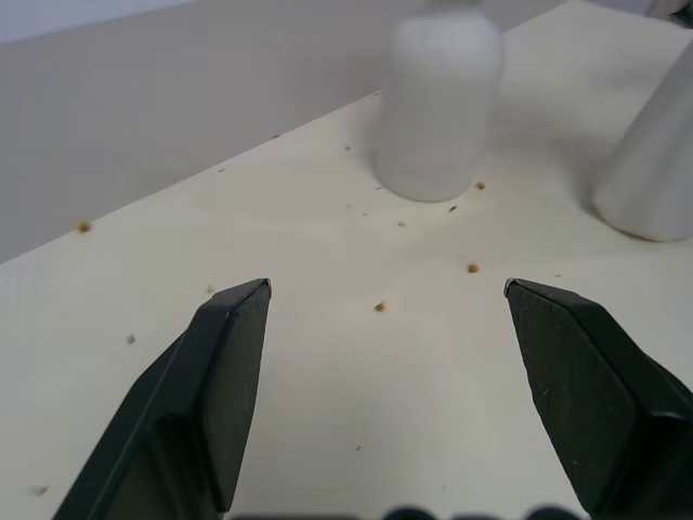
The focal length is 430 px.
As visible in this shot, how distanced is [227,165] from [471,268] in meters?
0.221

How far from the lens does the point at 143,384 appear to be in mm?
65

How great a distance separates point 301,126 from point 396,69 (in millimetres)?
164

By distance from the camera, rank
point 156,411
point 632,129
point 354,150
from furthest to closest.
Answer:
point 354,150, point 632,129, point 156,411

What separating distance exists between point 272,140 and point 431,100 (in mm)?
174

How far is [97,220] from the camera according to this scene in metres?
0.318

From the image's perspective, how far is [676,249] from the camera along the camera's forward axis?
29.6cm

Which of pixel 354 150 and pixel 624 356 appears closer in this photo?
pixel 624 356

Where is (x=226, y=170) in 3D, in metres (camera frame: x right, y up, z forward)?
(-0.101, 0.077, 0.360)

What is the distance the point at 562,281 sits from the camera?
0.277m

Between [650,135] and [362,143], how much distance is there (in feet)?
0.703

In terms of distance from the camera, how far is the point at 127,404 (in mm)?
63

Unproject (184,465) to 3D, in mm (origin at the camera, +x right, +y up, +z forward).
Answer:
(-24, -30, 63)

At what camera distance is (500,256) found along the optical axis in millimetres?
292

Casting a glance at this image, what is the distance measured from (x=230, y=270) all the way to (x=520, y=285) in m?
0.218

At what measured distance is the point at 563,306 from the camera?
0.260ft

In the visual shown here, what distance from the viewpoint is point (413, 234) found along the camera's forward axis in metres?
0.306

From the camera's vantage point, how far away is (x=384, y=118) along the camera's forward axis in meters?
0.291

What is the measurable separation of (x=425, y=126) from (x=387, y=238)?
80 mm

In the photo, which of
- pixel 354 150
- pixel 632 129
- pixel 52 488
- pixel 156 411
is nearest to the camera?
pixel 156 411

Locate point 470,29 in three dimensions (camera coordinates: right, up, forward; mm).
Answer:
(75, 140, 255)

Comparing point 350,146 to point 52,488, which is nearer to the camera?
point 52,488

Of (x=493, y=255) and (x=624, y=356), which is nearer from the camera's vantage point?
(x=624, y=356)
